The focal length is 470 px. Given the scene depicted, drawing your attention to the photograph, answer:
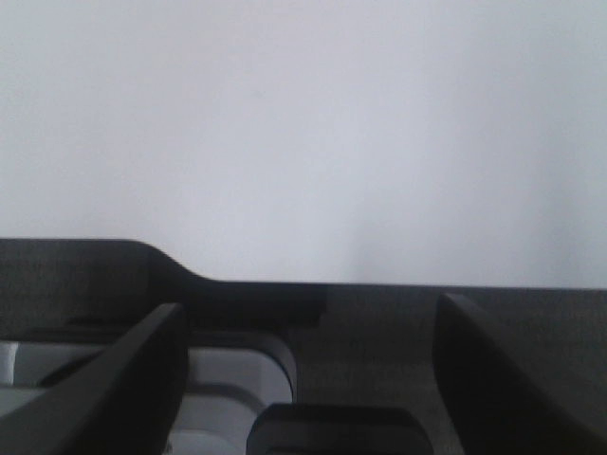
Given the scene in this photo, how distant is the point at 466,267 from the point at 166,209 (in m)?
0.177

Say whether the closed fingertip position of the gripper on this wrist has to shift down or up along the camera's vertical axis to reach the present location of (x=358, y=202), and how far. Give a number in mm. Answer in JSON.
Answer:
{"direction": "up", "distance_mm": 36}

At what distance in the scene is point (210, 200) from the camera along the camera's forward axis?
28.2 cm

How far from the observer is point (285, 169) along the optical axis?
10.98 inches

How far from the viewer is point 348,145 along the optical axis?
0.907ft

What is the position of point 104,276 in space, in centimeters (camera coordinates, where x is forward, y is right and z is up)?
(113.4, -47.2, -15.5)

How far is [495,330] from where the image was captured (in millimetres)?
97

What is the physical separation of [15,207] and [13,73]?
0.081m

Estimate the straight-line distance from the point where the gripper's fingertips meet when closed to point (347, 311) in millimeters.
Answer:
983

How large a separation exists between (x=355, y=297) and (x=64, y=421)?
1032 millimetres

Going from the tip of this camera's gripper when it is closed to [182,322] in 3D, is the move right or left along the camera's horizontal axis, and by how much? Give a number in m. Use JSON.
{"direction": "left", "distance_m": 0.030}

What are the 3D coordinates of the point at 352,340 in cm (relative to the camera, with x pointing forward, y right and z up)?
(107.9, 11.0, -29.4)

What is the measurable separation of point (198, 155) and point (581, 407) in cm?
24.4

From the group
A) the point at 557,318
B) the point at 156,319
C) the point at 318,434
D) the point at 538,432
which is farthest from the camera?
the point at 557,318

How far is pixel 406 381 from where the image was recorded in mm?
1075

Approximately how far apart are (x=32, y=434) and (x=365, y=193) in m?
0.225

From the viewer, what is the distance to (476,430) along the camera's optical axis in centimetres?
9.8

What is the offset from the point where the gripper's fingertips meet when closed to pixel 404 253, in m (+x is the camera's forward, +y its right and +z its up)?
(0.152, 0.058, 0.007)

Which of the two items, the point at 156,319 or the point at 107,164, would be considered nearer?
the point at 156,319

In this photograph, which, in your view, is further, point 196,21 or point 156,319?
point 196,21

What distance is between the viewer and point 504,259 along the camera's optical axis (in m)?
0.268

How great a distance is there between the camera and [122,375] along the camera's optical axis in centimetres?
8.3

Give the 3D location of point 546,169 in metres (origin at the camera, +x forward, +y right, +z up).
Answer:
(0.267, 0.136, 0.024)

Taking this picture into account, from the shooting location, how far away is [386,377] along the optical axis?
3.533 ft

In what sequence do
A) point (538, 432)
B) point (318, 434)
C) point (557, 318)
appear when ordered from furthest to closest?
1. point (557, 318)
2. point (318, 434)
3. point (538, 432)

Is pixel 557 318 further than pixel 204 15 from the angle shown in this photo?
Yes

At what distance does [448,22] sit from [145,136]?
188mm
